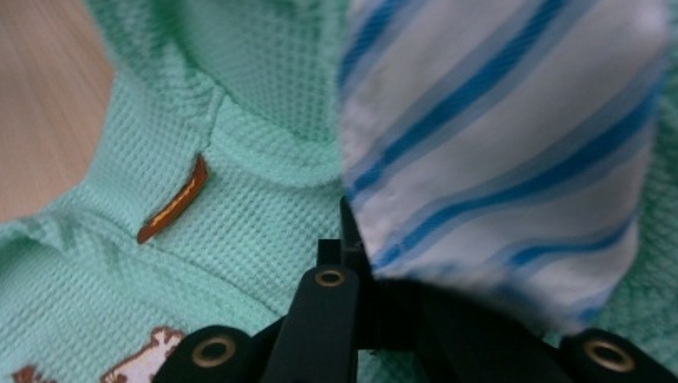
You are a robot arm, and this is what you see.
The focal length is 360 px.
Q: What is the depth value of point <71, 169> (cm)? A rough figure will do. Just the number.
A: 14
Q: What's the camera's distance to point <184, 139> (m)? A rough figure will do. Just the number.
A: 0.14
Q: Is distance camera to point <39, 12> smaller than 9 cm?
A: no
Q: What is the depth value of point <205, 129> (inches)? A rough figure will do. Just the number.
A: 5
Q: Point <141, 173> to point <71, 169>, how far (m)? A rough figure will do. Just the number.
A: 0.03
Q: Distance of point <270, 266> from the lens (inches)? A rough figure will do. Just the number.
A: 4
